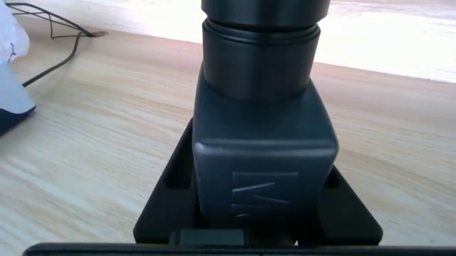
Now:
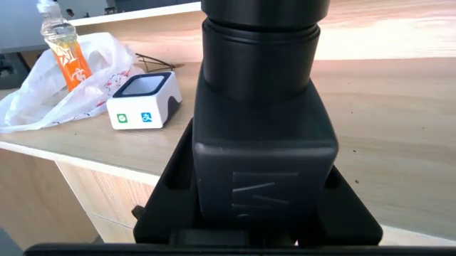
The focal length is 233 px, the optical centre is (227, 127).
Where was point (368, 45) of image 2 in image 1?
[350, 46]
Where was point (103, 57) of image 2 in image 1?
out of view
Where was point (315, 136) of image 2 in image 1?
on the gripper
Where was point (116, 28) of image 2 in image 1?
out of view
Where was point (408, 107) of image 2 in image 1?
[383, 194]
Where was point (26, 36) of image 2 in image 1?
out of view
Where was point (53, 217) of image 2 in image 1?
out of view
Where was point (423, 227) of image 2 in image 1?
out of view
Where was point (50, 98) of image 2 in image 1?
out of view
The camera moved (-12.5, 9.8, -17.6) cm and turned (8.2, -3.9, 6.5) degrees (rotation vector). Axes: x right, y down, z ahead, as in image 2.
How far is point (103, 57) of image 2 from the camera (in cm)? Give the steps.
In image 1: out of view, so can't triangulate
Depth: about 63.1 cm
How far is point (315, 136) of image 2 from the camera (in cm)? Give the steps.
In image 1: it moves with the camera, so can't triangulate
Depth: about 6.1 cm
